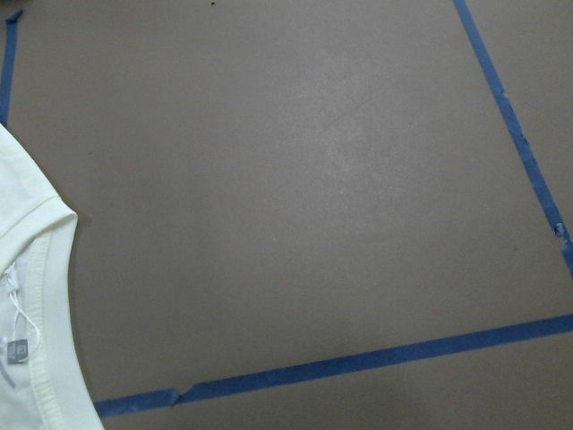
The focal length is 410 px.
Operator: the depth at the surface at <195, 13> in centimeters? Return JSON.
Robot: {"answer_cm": 37.3}
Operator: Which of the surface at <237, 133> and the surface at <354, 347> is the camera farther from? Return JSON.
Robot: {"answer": "surface at <237, 133>"}
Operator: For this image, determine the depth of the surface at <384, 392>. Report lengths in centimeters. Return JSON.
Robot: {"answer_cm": 24.9}
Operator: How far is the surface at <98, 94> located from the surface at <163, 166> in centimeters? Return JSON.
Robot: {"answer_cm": 9.4}
